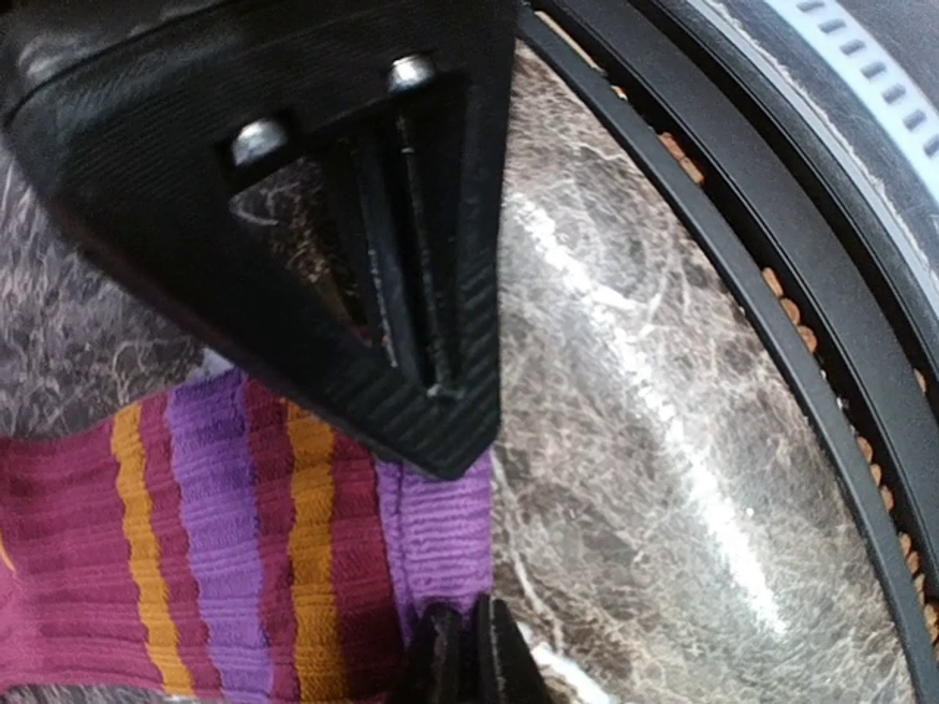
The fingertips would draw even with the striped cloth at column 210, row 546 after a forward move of 1.3 centimetres.
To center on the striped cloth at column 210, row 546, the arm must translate left.
